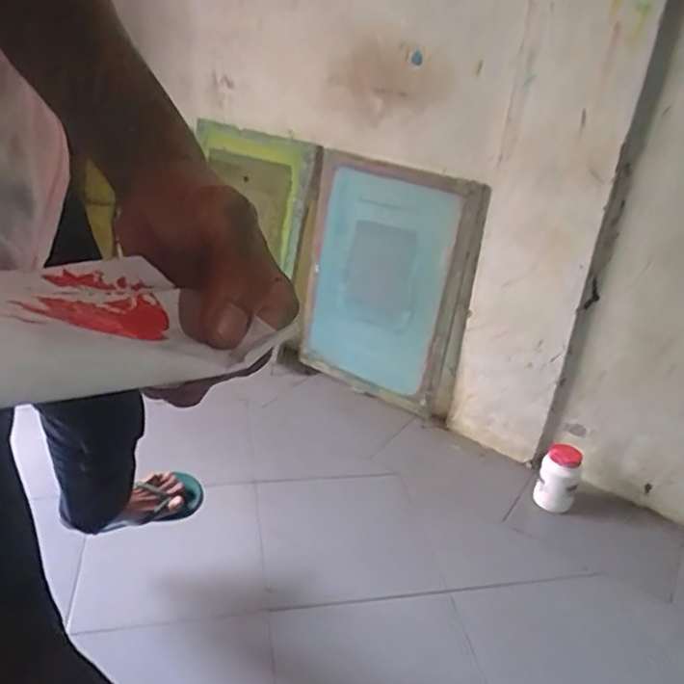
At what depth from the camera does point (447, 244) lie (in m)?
1.672

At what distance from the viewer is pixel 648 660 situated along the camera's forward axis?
4.285 ft

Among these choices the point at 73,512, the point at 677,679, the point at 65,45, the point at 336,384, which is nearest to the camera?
the point at 65,45

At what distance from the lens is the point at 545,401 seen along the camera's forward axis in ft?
5.534

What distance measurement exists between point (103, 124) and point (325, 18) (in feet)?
5.184

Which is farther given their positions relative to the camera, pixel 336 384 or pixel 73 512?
pixel 336 384

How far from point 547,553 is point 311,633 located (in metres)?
0.632

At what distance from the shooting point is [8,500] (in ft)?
2.066

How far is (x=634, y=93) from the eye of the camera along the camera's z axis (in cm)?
125.3

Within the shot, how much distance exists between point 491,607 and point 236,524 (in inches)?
24.78

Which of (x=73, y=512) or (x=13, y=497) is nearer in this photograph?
(x=13, y=497)

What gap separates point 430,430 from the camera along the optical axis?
1.958 metres

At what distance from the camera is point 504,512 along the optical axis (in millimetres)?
1689

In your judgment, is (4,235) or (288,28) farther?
(288,28)

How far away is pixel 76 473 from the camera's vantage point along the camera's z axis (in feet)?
3.301

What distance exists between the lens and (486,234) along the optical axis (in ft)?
5.192

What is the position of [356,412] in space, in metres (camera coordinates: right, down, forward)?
(0.049, 0.231, 2.014)

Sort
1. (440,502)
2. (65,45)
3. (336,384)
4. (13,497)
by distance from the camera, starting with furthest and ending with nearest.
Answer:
1. (336,384)
2. (440,502)
3. (13,497)
4. (65,45)

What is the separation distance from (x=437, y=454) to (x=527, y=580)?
1.563 ft

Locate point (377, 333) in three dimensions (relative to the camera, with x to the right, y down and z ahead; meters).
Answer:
(0.109, -0.025, 1.905)

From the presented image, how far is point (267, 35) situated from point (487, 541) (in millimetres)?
1577

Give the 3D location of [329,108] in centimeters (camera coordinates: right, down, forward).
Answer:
(-3.5, -67.8, 178.9)

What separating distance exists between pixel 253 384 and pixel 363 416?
38.2 centimetres
